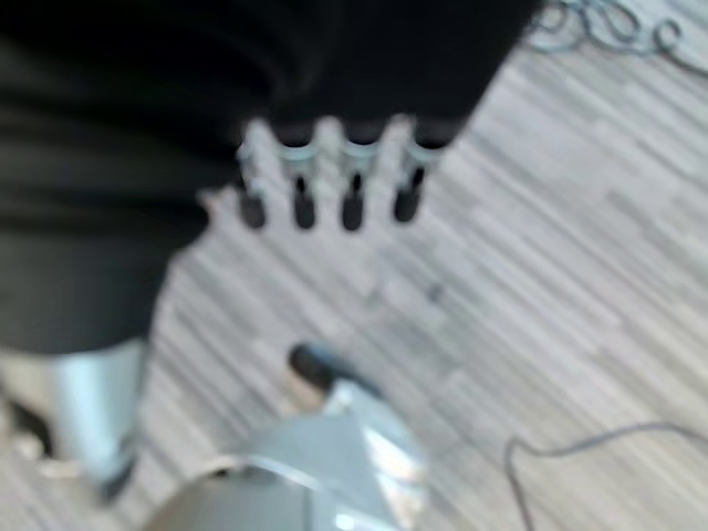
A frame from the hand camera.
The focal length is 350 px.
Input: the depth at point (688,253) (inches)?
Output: 24.8
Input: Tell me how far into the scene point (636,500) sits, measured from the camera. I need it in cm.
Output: 57.0
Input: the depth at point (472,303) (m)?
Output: 0.655
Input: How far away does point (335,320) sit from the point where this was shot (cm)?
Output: 67.4
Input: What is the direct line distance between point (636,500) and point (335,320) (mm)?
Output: 583
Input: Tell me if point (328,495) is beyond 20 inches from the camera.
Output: No.
